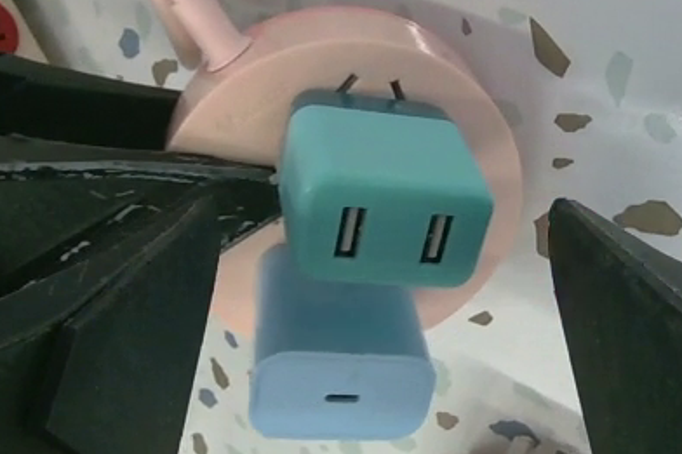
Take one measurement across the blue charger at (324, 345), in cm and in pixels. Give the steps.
True size ≈ 4.0 cm
Edge pixels: (254, 340), (427, 353)
Size in the image = √((427 − 254)² + (353 − 340)²) = 173 px
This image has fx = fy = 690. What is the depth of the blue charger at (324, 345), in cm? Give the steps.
Depth = focal length × true size ÷ size in the image = 690 × 4.0 ÷ 173 = 16.0 cm
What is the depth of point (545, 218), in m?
0.215
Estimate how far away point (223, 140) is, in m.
0.169
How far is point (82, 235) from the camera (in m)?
0.160
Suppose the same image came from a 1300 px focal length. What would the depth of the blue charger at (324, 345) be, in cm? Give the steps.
Depth = focal length × true size ÷ size in the image = 1300 × 4.0 ÷ 173 = 30.1 cm
